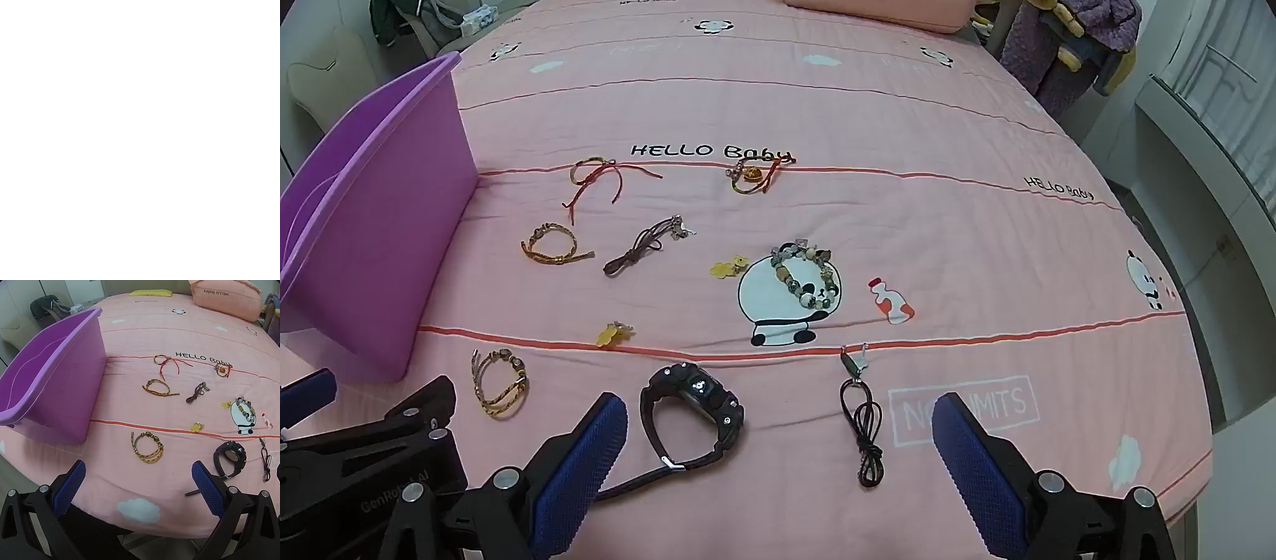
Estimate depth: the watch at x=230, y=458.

209 millimetres or so.

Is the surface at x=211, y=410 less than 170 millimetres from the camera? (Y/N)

N

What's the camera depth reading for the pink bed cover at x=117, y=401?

Roughly 309 millimetres.

